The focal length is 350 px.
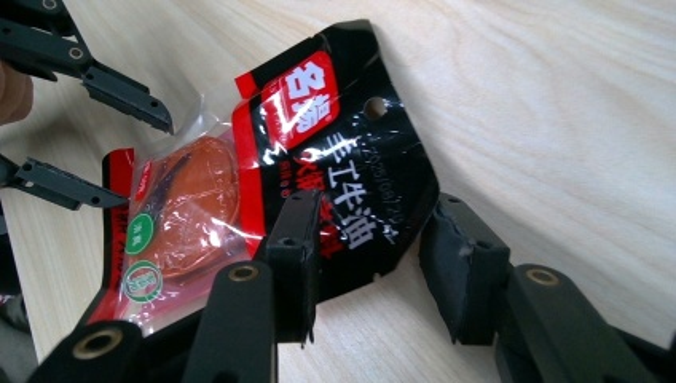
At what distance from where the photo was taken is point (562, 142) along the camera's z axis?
0.108 metres

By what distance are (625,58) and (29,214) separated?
324 millimetres

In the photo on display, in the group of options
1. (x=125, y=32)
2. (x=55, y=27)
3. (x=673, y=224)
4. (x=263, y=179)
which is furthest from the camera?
(x=125, y=32)

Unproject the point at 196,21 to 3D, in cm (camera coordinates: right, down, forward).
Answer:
(-8.7, -10.4, 21.2)

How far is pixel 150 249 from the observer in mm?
134

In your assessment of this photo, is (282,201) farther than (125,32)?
No

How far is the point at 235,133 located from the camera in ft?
0.475

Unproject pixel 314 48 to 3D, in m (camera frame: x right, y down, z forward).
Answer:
(-0.009, -0.057, 0.138)

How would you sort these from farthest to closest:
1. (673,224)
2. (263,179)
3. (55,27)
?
(55,27) → (263,179) → (673,224)

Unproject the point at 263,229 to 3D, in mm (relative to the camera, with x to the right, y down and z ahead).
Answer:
(-22, 11, 106)

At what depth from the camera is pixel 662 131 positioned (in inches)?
3.88

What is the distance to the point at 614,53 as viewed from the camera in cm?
10.9

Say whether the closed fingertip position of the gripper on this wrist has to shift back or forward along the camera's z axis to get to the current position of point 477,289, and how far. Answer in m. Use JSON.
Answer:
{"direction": "back", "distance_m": 0.042}

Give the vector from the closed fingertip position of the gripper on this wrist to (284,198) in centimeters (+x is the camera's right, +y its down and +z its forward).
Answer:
(-2.6, -0.4, 0.0)

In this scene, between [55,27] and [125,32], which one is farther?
[125,32]

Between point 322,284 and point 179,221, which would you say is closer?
point 322,284

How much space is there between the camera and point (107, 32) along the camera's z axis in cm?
25.8

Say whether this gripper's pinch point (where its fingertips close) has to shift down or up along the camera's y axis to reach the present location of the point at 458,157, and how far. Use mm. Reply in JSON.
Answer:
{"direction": "up", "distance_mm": 18}

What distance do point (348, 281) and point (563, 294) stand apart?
5.9cm

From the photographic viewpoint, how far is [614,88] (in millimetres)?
107

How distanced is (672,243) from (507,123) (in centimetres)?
5.4

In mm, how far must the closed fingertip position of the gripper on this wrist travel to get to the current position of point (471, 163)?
41

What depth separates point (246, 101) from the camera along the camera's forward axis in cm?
15.0

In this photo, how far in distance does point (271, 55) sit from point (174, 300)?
12.2 cm

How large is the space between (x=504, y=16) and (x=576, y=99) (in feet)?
0.139

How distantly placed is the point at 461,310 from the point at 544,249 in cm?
4.6

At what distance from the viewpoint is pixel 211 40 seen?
0.200m
